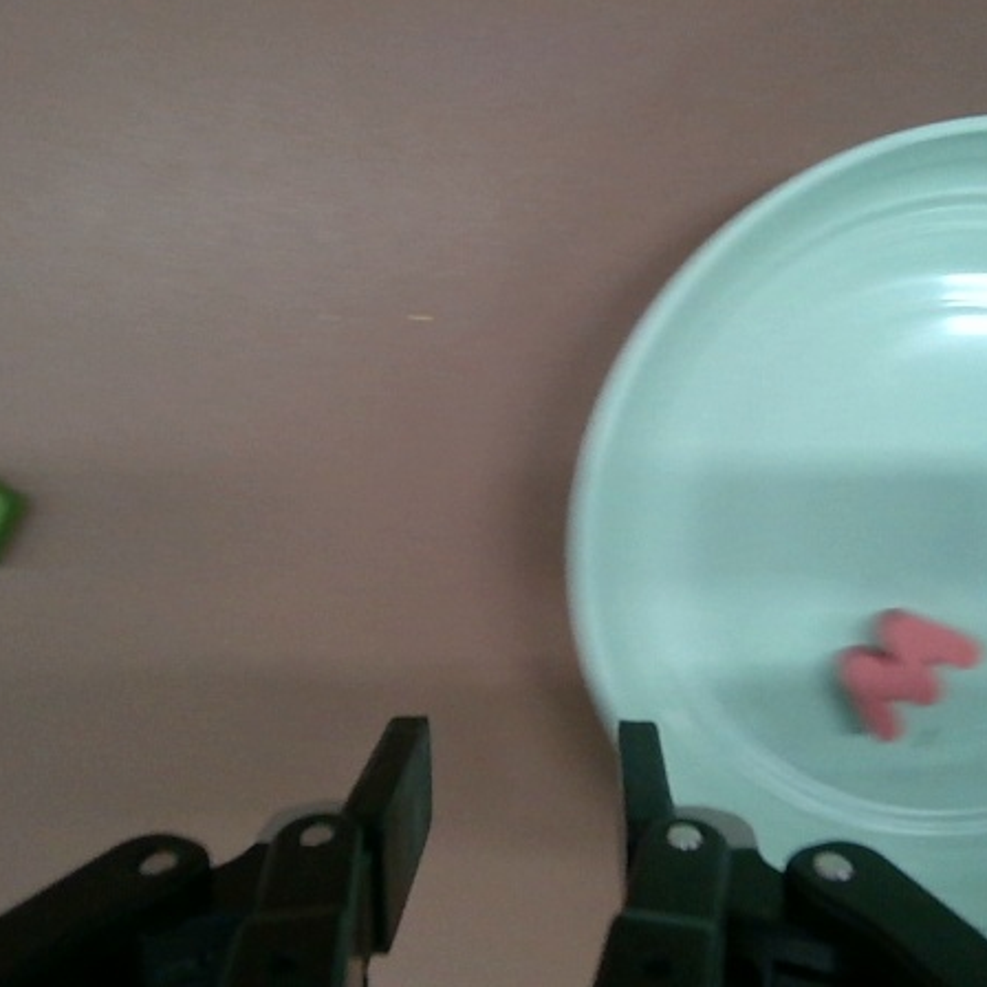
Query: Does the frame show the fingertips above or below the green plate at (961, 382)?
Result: Below
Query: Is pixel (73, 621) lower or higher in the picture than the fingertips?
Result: Higher
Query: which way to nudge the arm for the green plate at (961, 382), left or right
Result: Right
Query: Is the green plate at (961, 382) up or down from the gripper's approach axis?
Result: Up
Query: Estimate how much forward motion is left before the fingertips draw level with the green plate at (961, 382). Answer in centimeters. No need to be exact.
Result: About 6 centimeters
